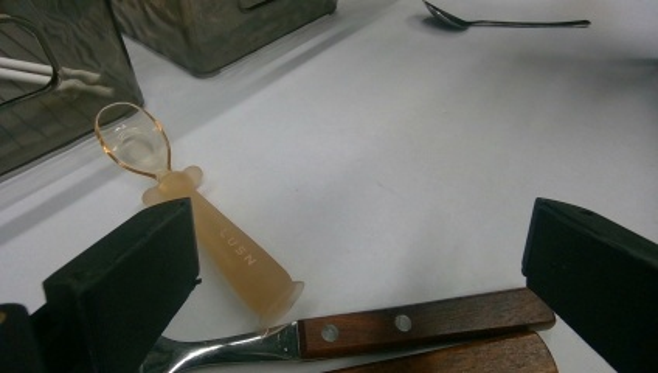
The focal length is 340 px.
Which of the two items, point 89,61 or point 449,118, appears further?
point 449,118

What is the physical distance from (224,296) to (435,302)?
0.081 meters

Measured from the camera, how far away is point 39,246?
134mm

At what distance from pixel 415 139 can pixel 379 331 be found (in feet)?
0.389

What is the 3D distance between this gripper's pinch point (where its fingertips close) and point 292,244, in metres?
0.046

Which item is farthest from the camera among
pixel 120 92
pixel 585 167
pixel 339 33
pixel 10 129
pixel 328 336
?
pixel 339 33

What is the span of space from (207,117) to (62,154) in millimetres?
71

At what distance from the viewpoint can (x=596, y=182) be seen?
19.4 cm

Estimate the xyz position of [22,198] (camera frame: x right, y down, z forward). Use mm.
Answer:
(-134, 5, 146)

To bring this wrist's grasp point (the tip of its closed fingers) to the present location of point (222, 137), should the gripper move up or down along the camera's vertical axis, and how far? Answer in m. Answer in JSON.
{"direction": "up", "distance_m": 0.034}

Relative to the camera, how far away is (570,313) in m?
0.073

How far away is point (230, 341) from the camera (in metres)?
0.115

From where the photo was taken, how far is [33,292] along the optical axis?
0.123m

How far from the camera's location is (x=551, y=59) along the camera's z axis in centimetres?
28.2

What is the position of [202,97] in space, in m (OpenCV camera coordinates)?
(-0.076, -0.054, 0.201)

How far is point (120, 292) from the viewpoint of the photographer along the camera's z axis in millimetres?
58

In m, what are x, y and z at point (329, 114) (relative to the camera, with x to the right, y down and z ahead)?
(0.000, -0.044, 0.205)

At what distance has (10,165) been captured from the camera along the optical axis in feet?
0.488

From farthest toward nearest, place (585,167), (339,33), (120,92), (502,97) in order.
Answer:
(339,33) → (502,97) → (585,167) → (120,92)

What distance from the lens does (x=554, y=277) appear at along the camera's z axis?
7.6 cm

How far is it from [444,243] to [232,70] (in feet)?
0.554

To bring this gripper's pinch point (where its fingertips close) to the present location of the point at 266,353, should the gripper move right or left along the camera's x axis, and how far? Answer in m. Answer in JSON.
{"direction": "left", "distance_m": 0.031}

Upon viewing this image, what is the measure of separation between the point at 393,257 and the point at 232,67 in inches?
6.36

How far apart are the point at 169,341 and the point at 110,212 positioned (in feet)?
0.220

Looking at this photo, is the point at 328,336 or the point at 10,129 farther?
the point at 10,129

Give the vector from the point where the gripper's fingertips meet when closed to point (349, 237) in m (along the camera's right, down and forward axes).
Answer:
(0.000, 0.015, 0.039)

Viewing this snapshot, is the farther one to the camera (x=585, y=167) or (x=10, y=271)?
(x=585, y=167)
